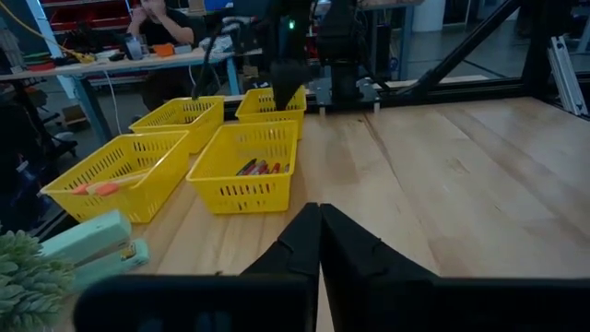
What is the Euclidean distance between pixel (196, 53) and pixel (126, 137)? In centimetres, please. 180.6 cm
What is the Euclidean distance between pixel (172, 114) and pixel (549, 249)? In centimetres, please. 58.0 cm
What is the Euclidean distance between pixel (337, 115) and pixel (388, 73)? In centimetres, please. 248.4 cm
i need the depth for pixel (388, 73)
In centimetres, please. 280.7 cm
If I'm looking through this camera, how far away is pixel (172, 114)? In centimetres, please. 56.8 cm
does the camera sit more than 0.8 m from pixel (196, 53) yes
